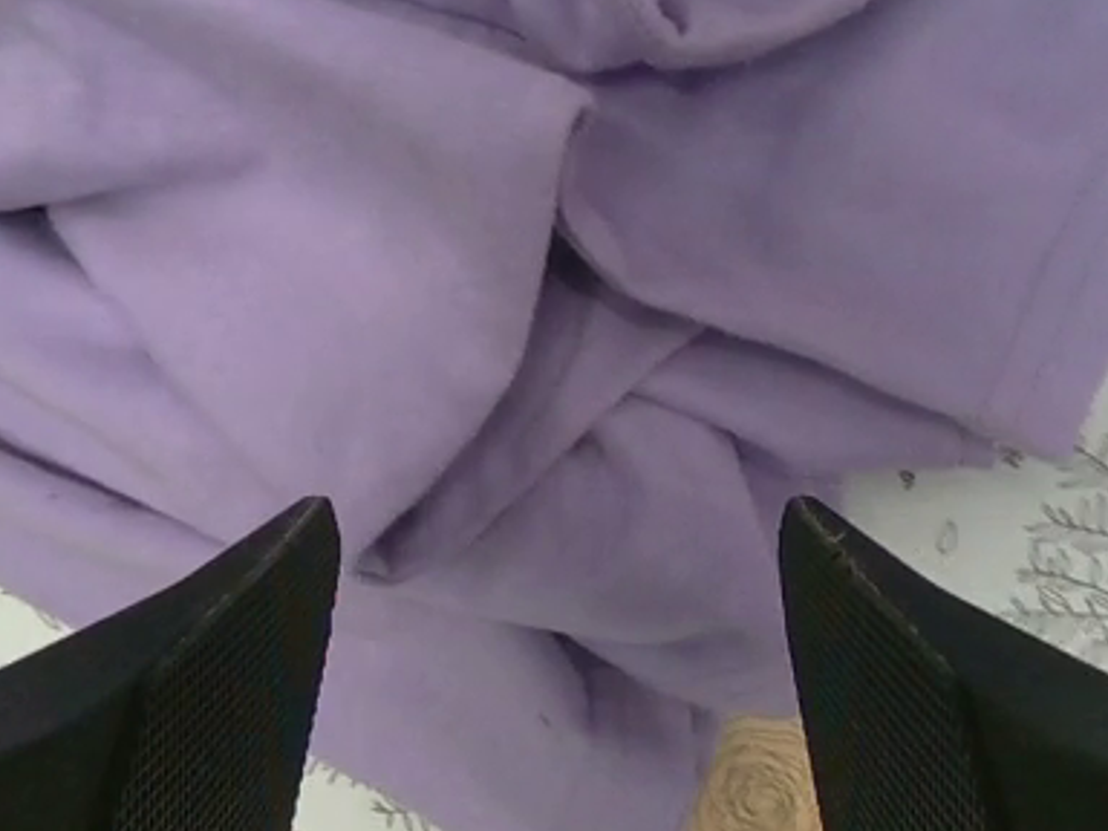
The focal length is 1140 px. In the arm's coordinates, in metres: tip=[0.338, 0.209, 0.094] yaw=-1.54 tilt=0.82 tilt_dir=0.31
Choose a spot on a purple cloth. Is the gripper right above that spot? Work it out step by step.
Purple cloth: at (717, 105)
Spot straight below the gripper: (649, 456)
Gap right in the picture ≈ 0.010 m
Gap up in the picture ≈ 0.062 m
Picture right, in the arm's axes = (cos(yaw), sin(yaw)) = (cos(-1.54), sin(-1.54)) = (0.031, -1.000)
Picture up, in the arm's axes = (-sin(yaw), cos(yaw)) = (1.000, 0.031)
Move = gap right · picture right + gap up · picture up = 0.010 · (0.031, -1.000) + 0.062 · (1.000, 0.031) = (0.062, -0.008) m
Target = tip + move = (0.338, 0.209) + (0.062, -0.008) = (0.400, 0.201) m
Length of the move = √(0.062² + (-0.008)²) = 0.063 m
Lined up (within 0.02 m)? 0.063 ≥ 0.02, so no
